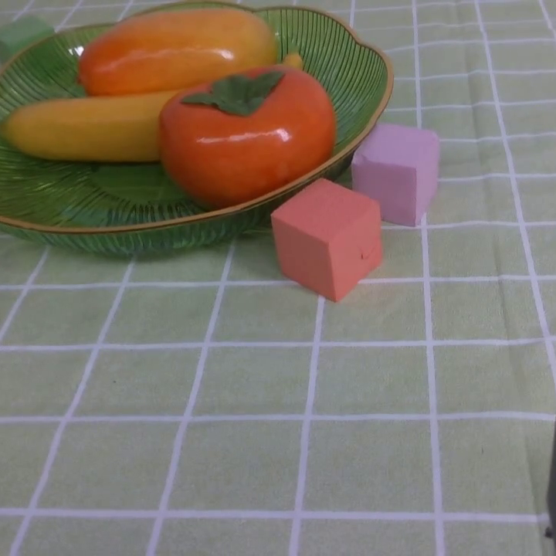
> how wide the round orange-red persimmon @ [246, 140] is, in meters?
The round orange-red persimmon @ [246, 140]: about 0.085m.
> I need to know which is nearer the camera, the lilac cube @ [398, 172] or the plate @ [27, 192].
Closer: the lilac cube
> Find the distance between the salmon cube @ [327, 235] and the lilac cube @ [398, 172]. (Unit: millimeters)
~60mm
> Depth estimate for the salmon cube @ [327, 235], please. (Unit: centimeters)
The salmon cube @ [327, 235] sits about 29.3cm away.
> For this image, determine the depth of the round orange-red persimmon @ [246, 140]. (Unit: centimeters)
Roughly 31.6cm.
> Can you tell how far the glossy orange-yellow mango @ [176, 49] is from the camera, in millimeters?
It's 380mm away.
